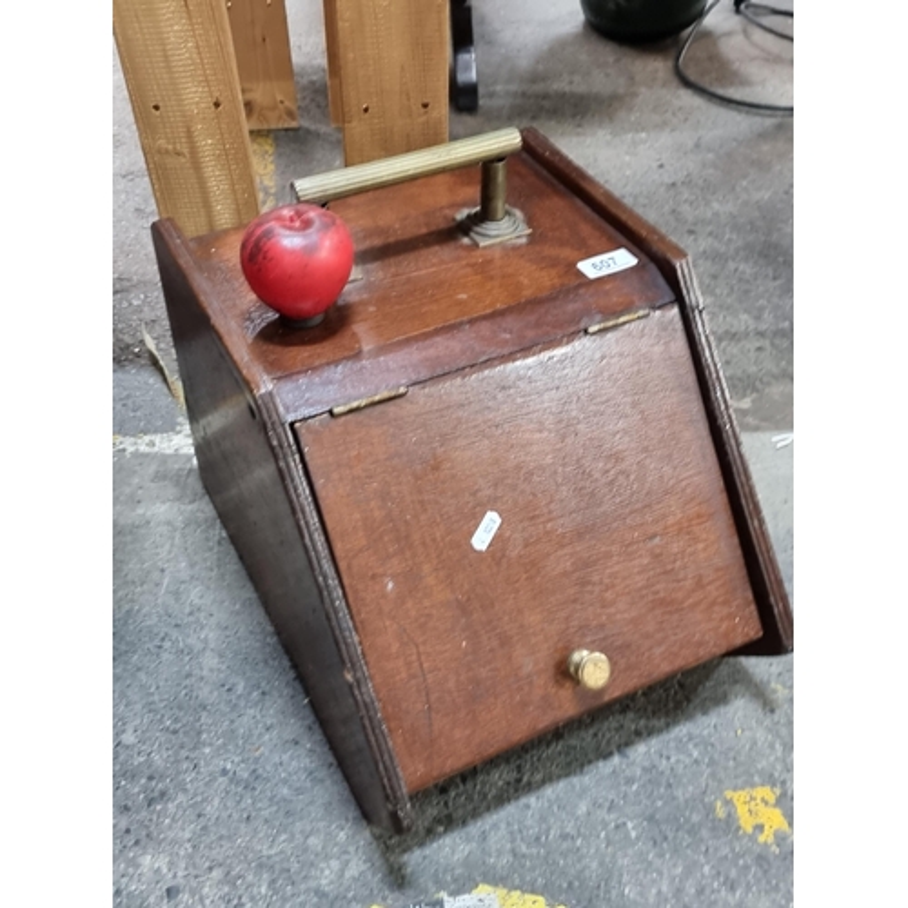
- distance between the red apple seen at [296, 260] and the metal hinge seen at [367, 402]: 9.9 cm
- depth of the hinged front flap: 100.4 cm
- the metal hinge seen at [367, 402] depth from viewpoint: 96.9 cm
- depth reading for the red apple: 95.8 cm
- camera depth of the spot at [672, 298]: 103.4 cm
